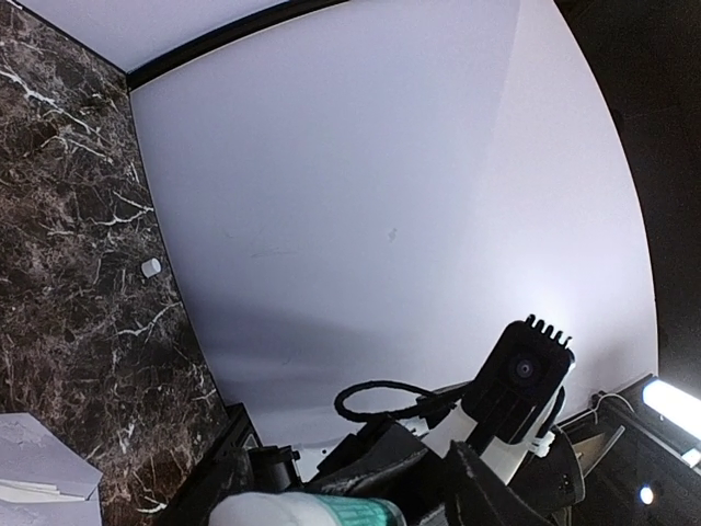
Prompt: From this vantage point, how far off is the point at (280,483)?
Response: 431mm

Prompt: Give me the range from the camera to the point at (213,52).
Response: 679mm

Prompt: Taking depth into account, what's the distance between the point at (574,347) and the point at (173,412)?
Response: 751mm

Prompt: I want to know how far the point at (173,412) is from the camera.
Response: 479mm

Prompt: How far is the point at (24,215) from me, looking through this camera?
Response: 307mm

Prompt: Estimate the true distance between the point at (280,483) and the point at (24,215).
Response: 450mm

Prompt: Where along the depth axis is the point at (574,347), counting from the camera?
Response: 664mm

